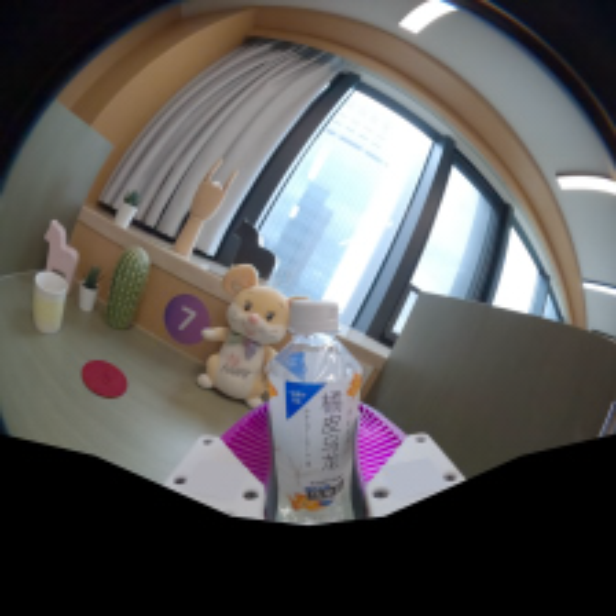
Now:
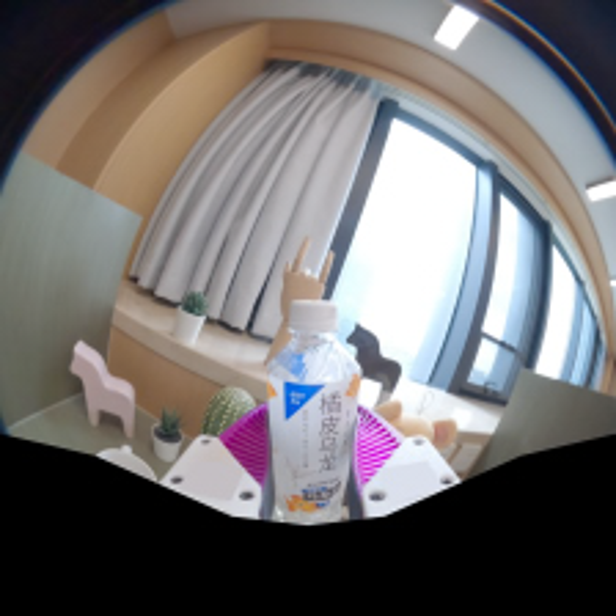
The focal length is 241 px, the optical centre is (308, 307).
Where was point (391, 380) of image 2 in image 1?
[264, 269]
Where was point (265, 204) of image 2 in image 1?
[207, 144]
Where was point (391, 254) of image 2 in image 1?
[322, 199]
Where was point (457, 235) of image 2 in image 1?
[396, 194]
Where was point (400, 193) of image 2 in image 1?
[341, 150]
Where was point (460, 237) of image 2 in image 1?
[399, 197]
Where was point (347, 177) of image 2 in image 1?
[283, 128]
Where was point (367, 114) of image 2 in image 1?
[321, 81]
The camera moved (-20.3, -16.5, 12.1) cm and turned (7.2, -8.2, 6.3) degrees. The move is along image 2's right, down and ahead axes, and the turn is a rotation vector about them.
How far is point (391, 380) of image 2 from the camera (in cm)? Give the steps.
Same point in image 1: (264, 269)
Lens distortion: too large to triangulate
Estimated depth ≈ 47.0 cm
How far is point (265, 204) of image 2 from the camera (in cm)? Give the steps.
Same point in image 1: (207, 144)
Lens distortion: too large to triangulate
Estimated depth ≈ 69.7 cm
